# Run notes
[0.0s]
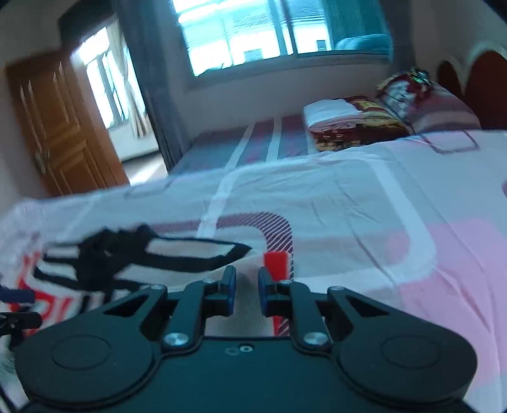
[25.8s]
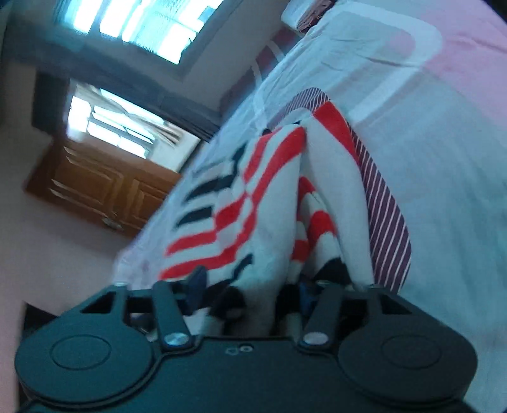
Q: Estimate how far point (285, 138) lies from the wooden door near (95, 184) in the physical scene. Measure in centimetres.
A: Looks like 235 cm.
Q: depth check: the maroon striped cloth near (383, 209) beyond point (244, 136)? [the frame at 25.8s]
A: No
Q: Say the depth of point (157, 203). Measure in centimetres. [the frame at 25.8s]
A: Approximately 232 cm.
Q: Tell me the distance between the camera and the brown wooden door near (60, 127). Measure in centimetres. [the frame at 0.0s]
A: Somewhere near 154 cm.
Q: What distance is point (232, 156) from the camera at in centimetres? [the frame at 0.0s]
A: Maybe 128 cm.
